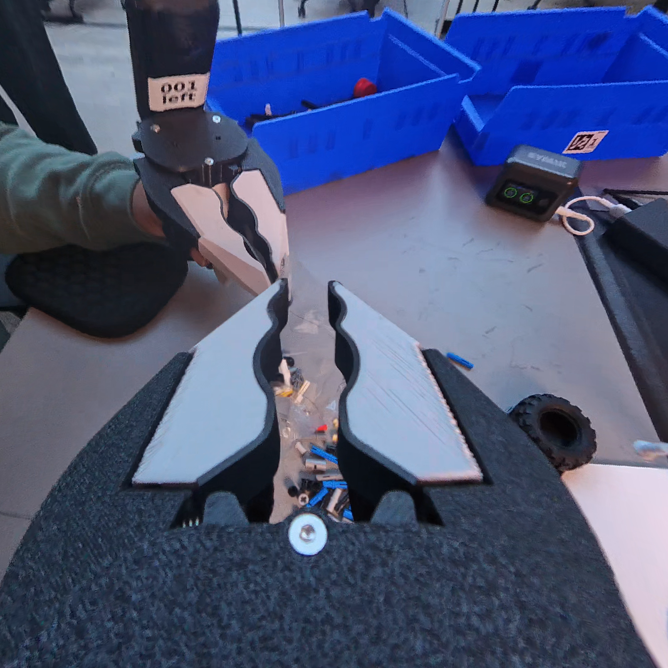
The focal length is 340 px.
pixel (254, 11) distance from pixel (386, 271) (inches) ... 128.1
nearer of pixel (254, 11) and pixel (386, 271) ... pixel (386, 271)
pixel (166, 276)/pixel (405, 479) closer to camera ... pixel (405, 479)
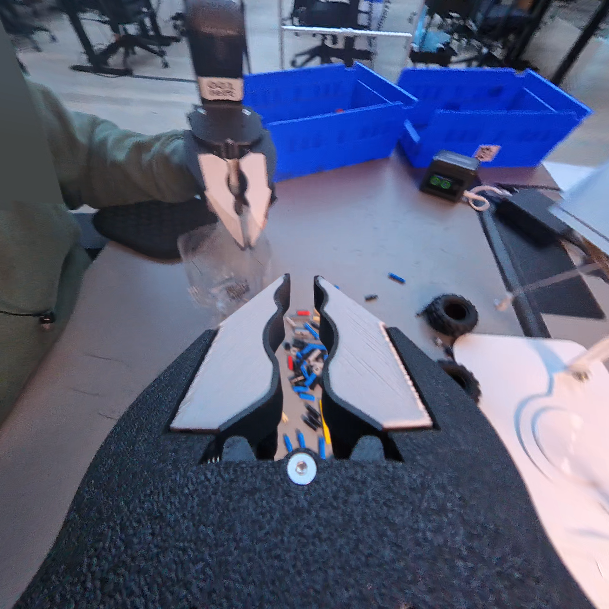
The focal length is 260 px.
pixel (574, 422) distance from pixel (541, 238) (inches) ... 11.2
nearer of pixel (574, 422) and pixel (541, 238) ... pixel (574, 422)
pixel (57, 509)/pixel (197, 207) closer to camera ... pixel (57, 509)
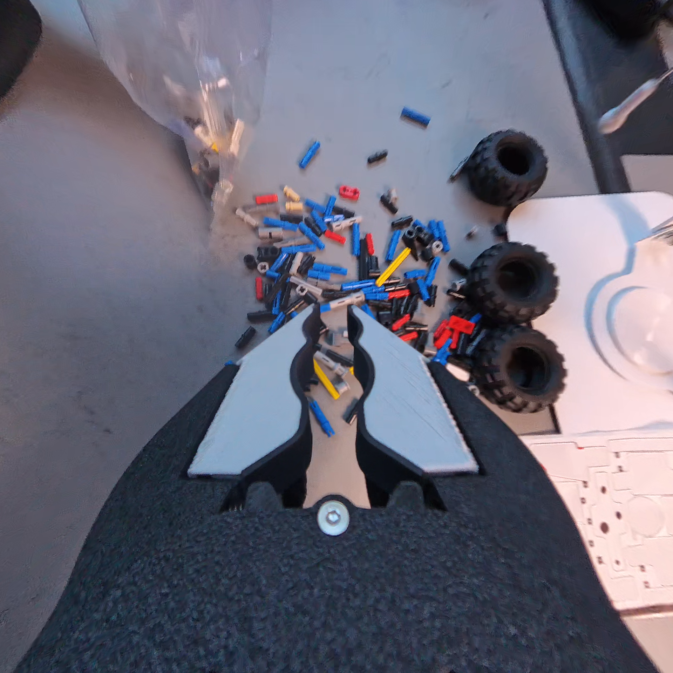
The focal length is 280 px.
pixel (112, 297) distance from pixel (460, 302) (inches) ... 9.1
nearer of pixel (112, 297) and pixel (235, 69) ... pixel (235, 69)
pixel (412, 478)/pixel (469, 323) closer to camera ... pixel (412, 478)
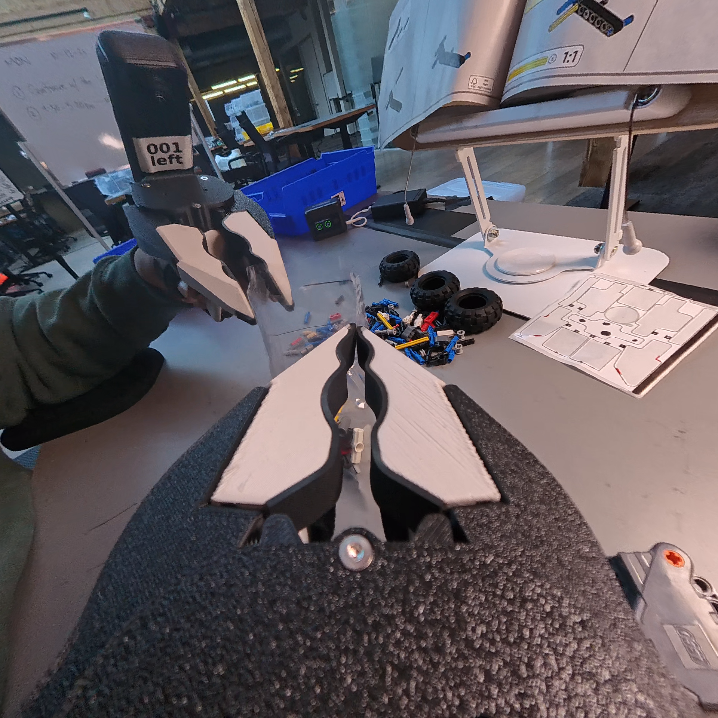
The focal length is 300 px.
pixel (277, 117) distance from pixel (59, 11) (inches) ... 132.3
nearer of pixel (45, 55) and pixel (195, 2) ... pixel (45, 55)
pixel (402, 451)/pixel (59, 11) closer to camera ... pixel (402, 451)
